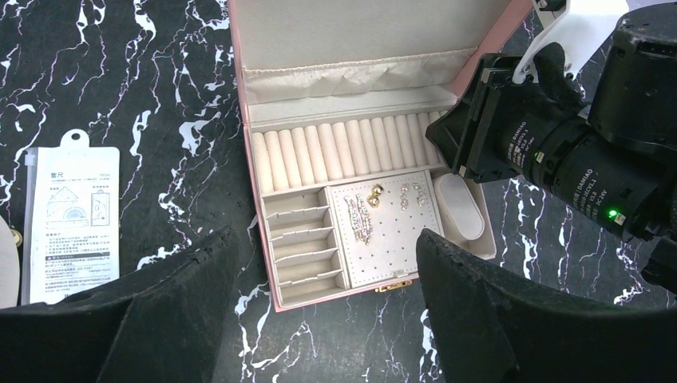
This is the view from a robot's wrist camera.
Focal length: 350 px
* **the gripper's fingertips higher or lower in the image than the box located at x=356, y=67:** lower
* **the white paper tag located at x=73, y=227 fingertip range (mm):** 315
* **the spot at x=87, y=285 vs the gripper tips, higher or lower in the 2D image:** lower
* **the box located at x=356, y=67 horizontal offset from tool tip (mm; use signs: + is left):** -23
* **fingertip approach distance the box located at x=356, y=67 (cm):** 19.6
